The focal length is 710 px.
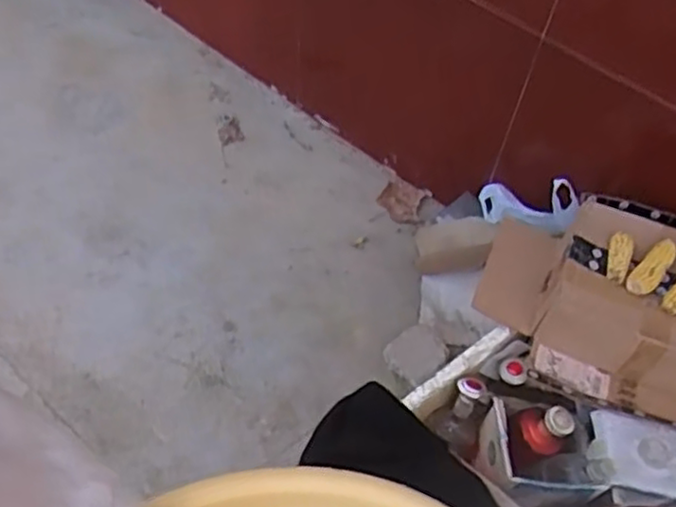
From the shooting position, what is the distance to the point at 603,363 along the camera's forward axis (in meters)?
1.220

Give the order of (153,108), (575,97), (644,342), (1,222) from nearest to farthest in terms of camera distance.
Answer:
(644,342)
(575,97)
(1,222)
(153,108)

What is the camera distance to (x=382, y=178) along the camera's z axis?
186.5 cm

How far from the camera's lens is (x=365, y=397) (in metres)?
1.065

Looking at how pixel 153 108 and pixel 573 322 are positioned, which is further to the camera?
pixel 153 108

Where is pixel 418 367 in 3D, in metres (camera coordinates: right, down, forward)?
(0.175, 0.249, 1.544)

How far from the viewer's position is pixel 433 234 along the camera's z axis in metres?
1.683

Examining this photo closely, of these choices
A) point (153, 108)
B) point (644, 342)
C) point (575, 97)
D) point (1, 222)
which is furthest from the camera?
point (153, 108)

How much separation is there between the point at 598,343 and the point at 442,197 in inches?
29.17

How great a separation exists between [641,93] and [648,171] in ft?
0.775

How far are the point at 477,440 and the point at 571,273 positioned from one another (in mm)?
337

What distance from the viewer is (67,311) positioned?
5.175 feet

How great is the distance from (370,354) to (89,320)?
0.630m

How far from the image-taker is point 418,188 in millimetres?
1857

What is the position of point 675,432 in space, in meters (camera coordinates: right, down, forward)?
(0.540, 0.287, 1.131)

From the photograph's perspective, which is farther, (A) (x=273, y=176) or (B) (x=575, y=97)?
(A) (x=273, y=176)

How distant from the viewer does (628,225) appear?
1260mm

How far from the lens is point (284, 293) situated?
1.644 m

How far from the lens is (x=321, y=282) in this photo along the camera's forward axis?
5.494ft

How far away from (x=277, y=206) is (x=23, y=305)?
63.9 cm

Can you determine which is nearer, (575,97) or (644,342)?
(644,342)

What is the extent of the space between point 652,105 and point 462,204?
455mm

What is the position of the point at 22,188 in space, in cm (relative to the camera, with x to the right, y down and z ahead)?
(-77.1, -15.8, 172.6)
